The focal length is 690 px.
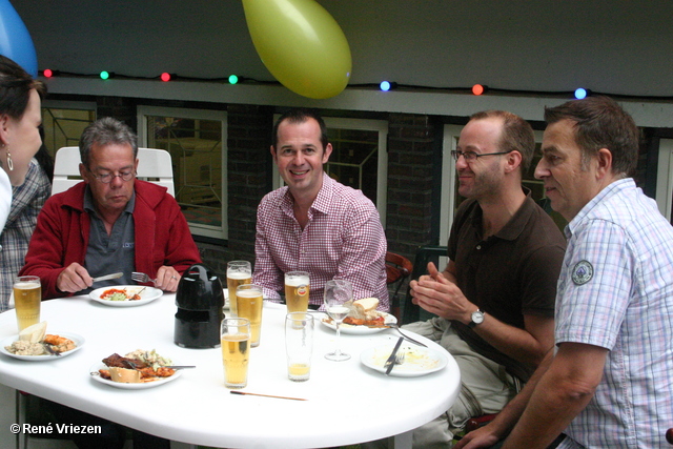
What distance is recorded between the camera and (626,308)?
64.0 inches

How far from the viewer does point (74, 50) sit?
5.87m

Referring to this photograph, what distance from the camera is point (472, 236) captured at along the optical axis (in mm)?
2588

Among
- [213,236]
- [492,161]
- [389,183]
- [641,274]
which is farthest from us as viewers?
[213,236]

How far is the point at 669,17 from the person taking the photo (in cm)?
344

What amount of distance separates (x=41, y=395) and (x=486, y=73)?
10.1 ft

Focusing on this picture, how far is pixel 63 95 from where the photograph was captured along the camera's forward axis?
19.8 ft

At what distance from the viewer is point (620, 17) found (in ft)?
11.7

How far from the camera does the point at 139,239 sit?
2.92 m

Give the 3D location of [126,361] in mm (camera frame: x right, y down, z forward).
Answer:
(-561, 366, 1833)

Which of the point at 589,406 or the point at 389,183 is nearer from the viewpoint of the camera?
the point at 589,406

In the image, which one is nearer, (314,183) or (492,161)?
(492,161)

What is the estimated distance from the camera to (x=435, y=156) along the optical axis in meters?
4.43

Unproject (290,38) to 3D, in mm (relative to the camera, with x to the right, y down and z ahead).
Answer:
(-247, -1005, 3701)

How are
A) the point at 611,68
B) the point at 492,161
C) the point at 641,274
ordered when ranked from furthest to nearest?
the point at 611,68 > the point at 492,161 > the point at 641,274

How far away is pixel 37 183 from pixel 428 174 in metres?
2.30

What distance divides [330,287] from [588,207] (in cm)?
78

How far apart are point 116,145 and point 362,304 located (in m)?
1.30

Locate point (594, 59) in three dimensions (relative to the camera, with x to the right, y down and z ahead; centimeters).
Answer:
(138, -88, 366)

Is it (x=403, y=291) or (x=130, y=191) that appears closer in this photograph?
(x=130, y=191)

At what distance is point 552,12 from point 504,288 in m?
2.05

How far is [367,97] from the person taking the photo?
4.47 metres

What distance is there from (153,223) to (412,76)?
2.06 metres
